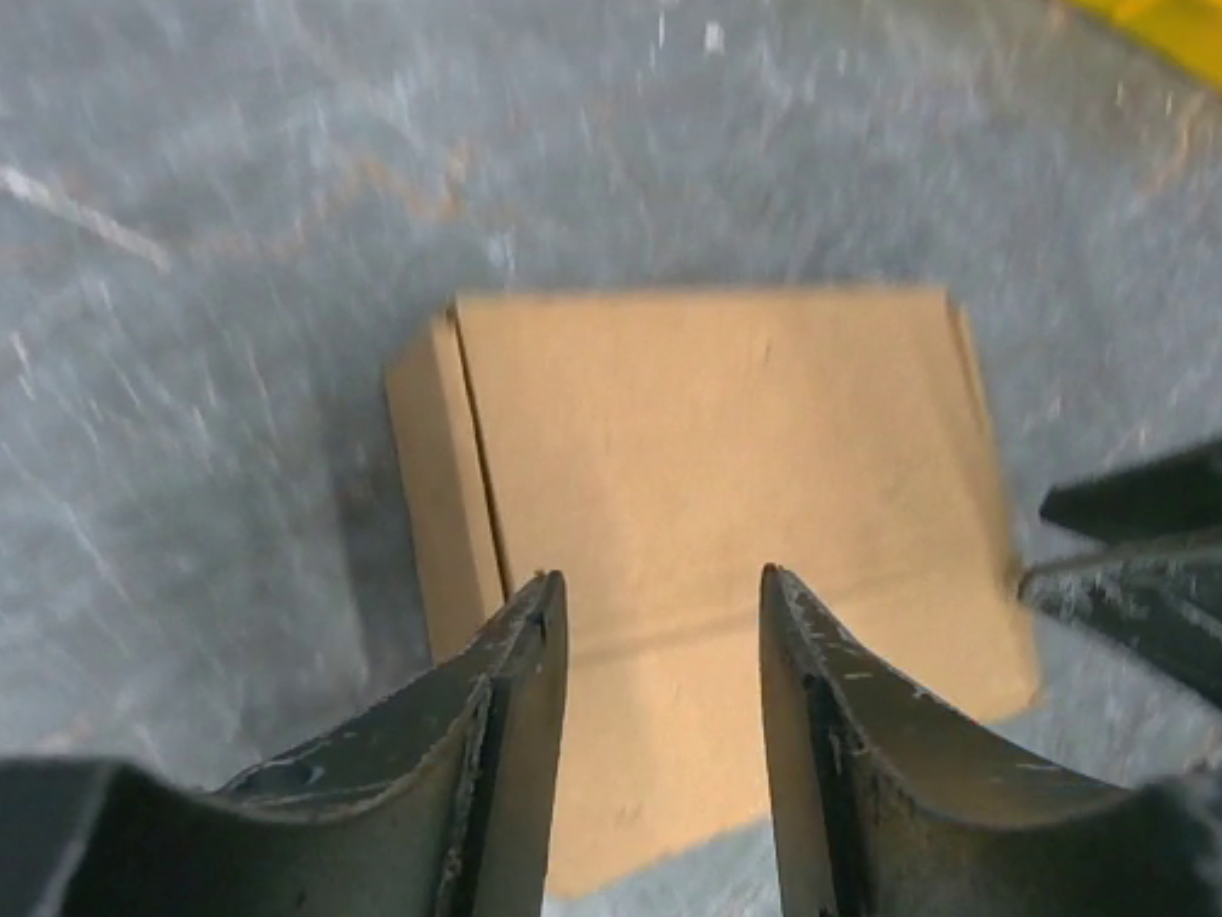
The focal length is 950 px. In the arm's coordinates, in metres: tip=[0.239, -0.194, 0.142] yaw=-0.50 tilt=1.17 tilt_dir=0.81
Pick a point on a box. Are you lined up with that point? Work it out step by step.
Box: pixel (733, 437)
Going straight down, the gripper lands at: (418, 643)
Offset right in the picture ≈ 0.066 m
Offset up in the picture ≈ 0.053 m
Picture right, in the arm's axes = (cos(yaw), sin(yaw)) = (cos(-0.50), sin(-0.50)) = (0.878, -0.479)
Picture up, in the arm's axes = (-sin(yaw), cos(yaw)) = (0.479, 0.878)
Move = offset right × picture right + offset up × picture up = 0.066 × (0.878, -0.479) + 0.053 × (0.479, 0.878) = (0.083, 0.015) m
Target = tip + move = (0.239, -0.194) + (0.083, 0.015) = (0.322, -0.179) m
Distance to move = √(0.083² + 0.015²) = 0.084 m
Lined up (within 0.02 m)? 0.084 ≥ 0.02, so no
